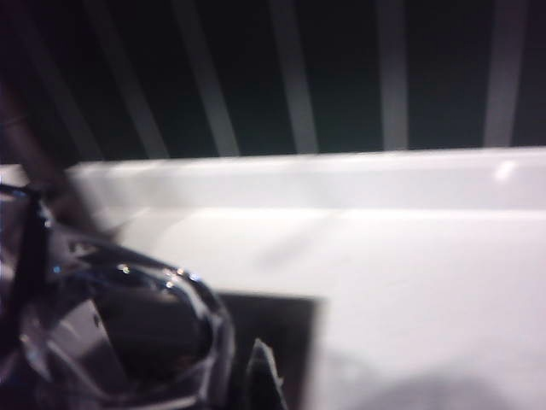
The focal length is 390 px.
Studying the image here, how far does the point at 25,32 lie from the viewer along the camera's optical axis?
0.345 meters

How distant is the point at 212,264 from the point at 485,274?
0.714 ft

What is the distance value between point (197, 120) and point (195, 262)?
13.1 cm

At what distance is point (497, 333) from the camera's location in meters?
0.245

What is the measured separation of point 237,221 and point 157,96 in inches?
5.46

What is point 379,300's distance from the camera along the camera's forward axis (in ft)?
0.923

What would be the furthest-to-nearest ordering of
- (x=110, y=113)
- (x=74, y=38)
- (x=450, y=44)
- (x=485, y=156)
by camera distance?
(x=110, y=113) → (x=74, y=38) → (x=485, y=156) → (x=450, y=44)

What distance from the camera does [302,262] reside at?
32.6cm

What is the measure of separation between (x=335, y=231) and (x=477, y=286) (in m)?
0.121

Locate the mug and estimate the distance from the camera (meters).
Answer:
(129,334), 0.287 meters

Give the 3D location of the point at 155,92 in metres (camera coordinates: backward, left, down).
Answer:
(-0.353, 0.111, -0.101)

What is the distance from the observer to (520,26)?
0.859 feet

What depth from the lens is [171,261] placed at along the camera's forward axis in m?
0.354

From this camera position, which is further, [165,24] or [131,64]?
[131,64]

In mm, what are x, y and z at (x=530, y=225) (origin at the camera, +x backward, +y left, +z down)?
(-316, -205, 17)

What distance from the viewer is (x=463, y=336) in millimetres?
248

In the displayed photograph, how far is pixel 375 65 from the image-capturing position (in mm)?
297

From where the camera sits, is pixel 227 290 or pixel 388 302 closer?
pixel 388 302
